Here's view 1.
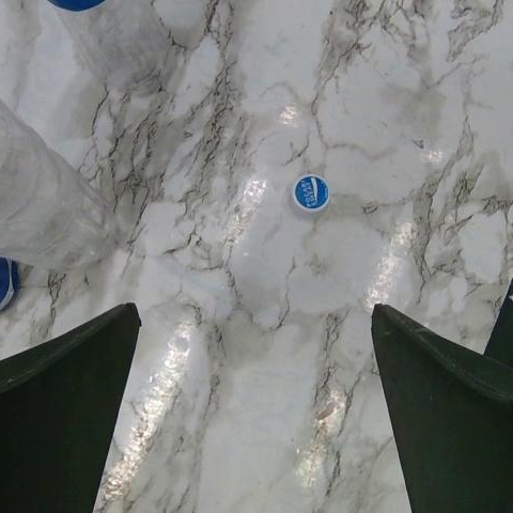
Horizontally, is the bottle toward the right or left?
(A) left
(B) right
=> A
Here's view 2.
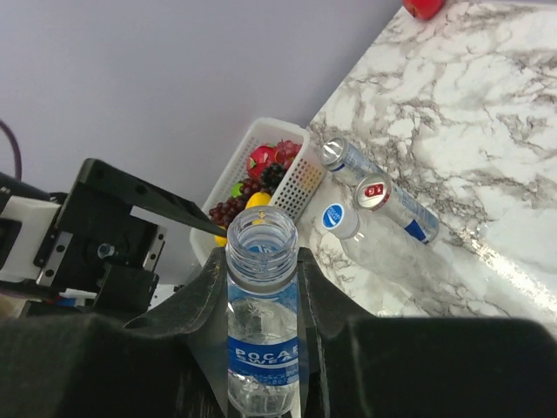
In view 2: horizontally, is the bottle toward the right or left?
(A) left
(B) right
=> B
